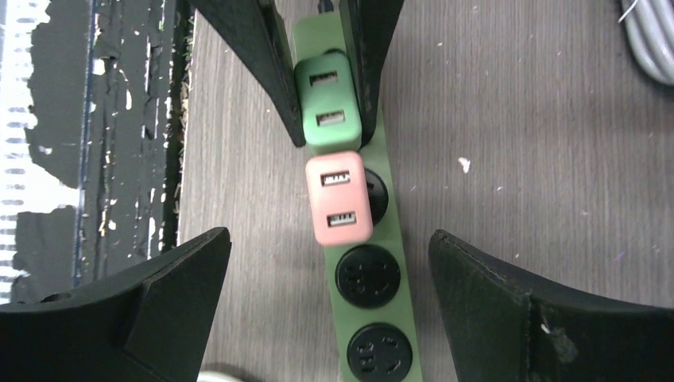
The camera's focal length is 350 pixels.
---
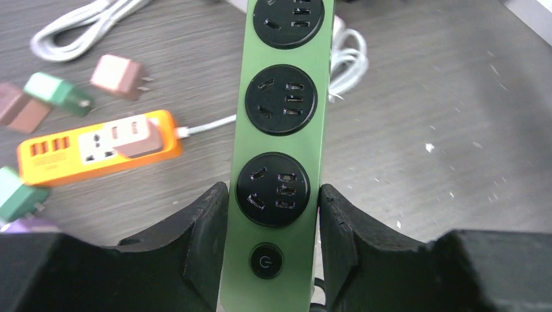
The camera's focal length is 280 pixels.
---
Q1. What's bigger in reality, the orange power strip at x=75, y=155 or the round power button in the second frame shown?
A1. The orange power strip

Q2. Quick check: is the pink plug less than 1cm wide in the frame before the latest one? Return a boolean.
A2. False

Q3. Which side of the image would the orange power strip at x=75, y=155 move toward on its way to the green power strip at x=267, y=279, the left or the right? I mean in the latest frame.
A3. Right

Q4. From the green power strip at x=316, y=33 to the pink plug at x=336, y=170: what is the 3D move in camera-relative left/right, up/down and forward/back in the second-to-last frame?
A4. Right by 1.1cm / down by 8.5cm / back by 5.4cm

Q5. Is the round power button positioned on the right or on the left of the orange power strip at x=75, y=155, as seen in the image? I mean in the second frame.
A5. Right

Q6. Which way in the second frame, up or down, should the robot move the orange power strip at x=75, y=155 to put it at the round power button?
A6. Down

